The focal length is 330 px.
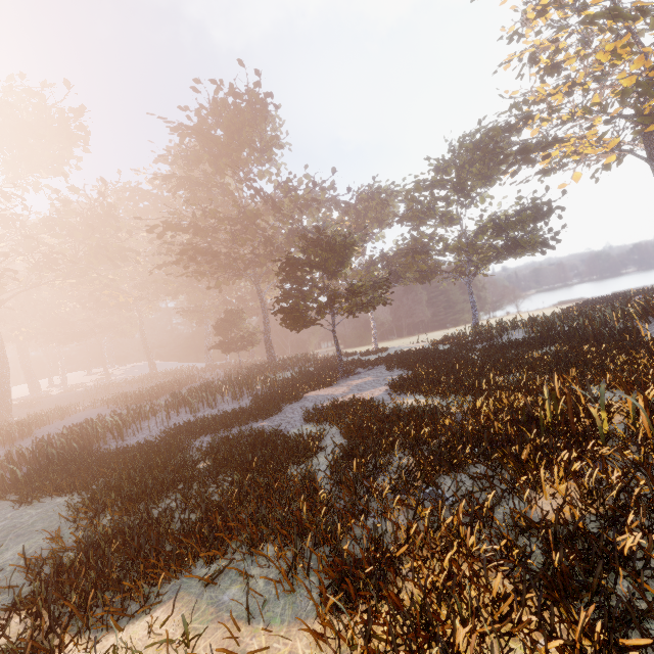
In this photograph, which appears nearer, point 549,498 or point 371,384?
point 549,498

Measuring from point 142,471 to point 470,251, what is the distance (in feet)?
99.4

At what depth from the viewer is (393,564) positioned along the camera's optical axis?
4.06m

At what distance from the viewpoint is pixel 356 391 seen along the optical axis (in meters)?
14.7

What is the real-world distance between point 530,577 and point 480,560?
565 millimetres

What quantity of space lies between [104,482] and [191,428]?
12.4 ft

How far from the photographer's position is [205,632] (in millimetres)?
3725

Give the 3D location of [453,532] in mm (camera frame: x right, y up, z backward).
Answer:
(1701, -2775, -4406)

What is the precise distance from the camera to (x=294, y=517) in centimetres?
519

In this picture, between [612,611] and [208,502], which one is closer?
[612,611]

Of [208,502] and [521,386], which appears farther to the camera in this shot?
[521,386]

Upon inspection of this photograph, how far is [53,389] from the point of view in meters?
60.6

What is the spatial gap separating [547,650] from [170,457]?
1041 cm

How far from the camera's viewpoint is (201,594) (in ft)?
14.2

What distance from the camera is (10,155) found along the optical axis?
33.8m

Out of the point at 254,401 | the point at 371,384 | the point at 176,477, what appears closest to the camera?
the point at 176,477

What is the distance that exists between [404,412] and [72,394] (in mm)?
55129

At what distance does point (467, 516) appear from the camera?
472cm

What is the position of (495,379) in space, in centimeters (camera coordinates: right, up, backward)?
(551, -172, -1071)

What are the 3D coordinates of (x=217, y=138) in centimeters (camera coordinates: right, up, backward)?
(-938, 1610, -2792)

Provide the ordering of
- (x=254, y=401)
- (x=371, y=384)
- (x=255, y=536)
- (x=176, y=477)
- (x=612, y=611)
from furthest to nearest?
1. (x=254, y=401)
2. (x=371, y=384)
3. (x=176, y=477)
4. (x=255, y=536)
5. (x=612, y=611)

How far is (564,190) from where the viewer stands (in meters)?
27.2

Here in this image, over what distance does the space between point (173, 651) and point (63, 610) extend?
2305mm
